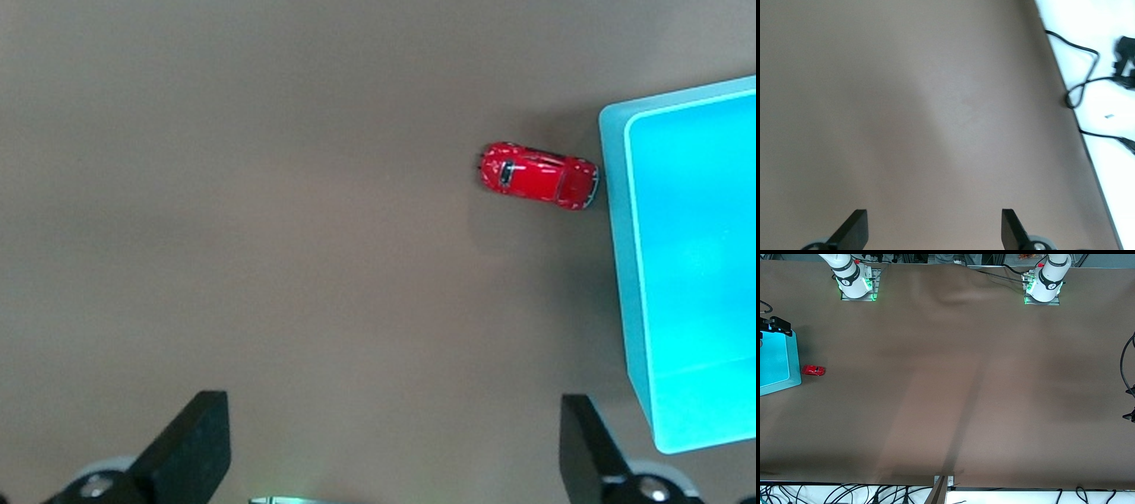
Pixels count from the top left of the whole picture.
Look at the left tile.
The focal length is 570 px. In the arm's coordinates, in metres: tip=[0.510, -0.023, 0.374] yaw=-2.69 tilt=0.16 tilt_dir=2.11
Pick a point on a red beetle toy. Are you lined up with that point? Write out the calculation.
Red beetle toy: at (540, 177)
Where the gripper would land: (416, 153)
Error right in the picture ≈ 0.112 m
Error up in the picture ≈ -0.017 m
Picture right, in the arm's axes = (cos(yaw), sin(yaw)) = (cos(-2.69), sin(-2.69)) = (-0.900, -0.436)
Picture up, in the arm's axes = (-sin(yaw), cos(yaw)) = (0.436, -0.900)
Move = error right * picture right + error up * picture up = 0.112 * (-0.900, -0.436) + (-0.017) * (0.436, -0.900) = (-0.108, -0.034) m
Target = tip + move = (0.510, -0.023) + (-0.108, -0.034) = (0.402, -0.057) m
Length of the move = sqrt((-0.108)^2 + (-0.034)^2) = 0.113 m
Lined up (within 0.02 m)? 0.113 >= 0.02, so no
